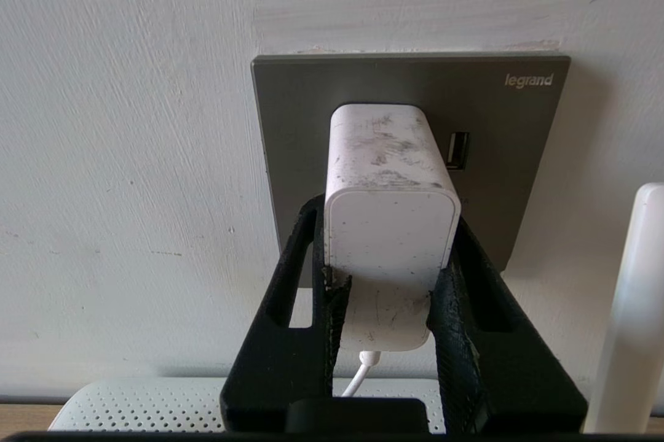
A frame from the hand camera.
**Question:** Given a maximum jaw aperture of 1 centimeter, is the white adapter narrow enough to be grasped between the jaws? Write 1 for yes and 0 for no.
**Answer:** 0

**Question:** State which way the dark grey wall socket must move sideways for it to be horizontally centred in the photo.
**Answer:** left

**Question:** Going by the picture alone, is the white adapter up or down from the dark grey wall socket? One word.
**Answer:** down

